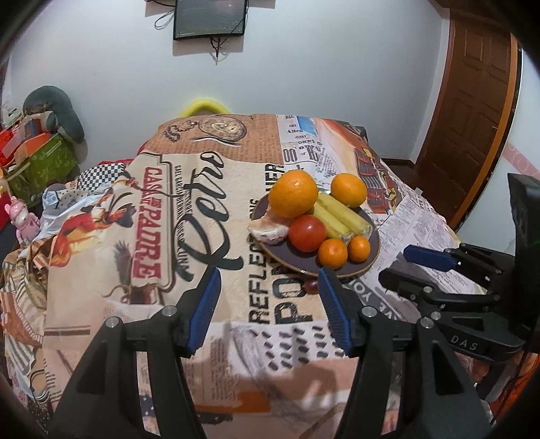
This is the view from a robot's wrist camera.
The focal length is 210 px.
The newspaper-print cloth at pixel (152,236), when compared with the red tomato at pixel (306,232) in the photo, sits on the left.
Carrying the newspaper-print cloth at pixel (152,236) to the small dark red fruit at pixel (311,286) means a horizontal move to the right in the frame.
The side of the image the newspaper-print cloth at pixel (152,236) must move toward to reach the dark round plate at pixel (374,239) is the right.
